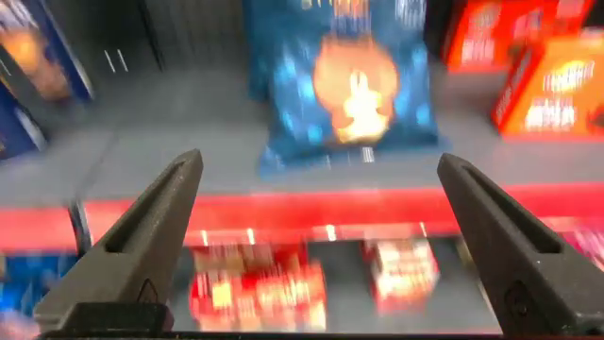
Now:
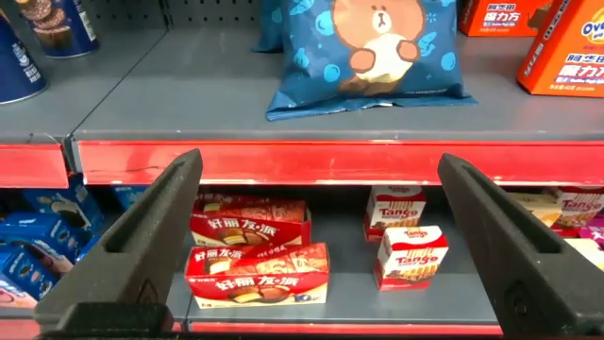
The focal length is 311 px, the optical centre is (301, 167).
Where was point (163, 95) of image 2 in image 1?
[160, 150]
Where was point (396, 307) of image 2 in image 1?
[392, 323]
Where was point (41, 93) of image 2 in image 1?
[45, 151]
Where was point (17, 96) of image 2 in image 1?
[20, 158]
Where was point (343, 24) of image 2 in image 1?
[323, 88]
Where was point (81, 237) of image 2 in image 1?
hidden
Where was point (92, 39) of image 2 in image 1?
[88, 89]
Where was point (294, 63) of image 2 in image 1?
[280, 123]
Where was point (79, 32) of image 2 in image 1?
[77, 85]
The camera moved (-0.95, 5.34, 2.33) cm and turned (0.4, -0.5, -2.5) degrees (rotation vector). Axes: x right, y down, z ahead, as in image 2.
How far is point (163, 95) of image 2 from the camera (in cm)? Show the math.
In image 1: (160, 150)
Lens distortion: small
Without the rotation = (160, 150) rotated by (-0.4, 0.5, 2.5) degrees = (164, 146)
Shift in y = 146 - 95 = 51 px
Pixels from centre = 146 - 167 = -21 px
Depth = (focal length * move down - pixels from centre * move ahead) / shift = (311 * 5.34 - (-21) * 2.33) / 51 = (1660.74 - (-48.93)) / 51 = 1709.67 / 51 = 33.5 cm
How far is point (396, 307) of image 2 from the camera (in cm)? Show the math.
In image 1: (392, 323)
Lens distortion: small
Without the rotation = (392, 323) rotated by (-0.4, 0.5, 2.5) degrees = (388, 330)
Shift in y = 330 - 307 = 23 px
Pixels from centre = 330 - 167 = 163 px
Depth = (focal length * move down - pixels from centre * move ahead) / shift = (311 * 5.34 - 163 * 2.33) / 23 = (1660.74 - 379.79) / 23 = 1280.95 / 23 = 55.7 cm
